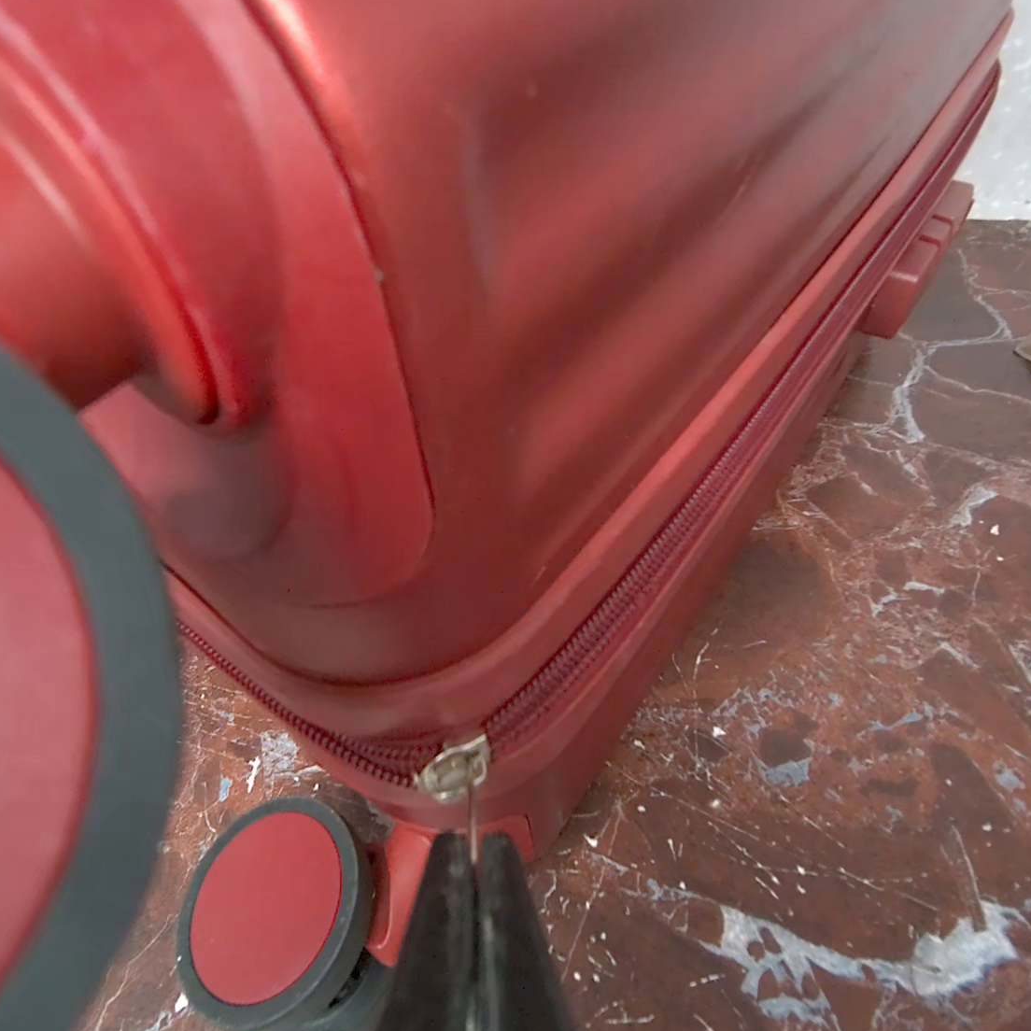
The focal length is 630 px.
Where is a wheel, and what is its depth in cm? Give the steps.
Pixel: (279, 976)
Edges: (177, 950), (371, 915)
Span in pixels = sqrt((371 - 177)^2 + (950 - 915)^2) = 197 px
Real span ≈ 5.5 cm
Depth = focal length * real span / span in pixels = 630 * 5.5 / 197 = 17.6 cm
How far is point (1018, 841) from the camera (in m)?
0.204
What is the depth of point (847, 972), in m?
0.188
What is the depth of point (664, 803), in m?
0.224
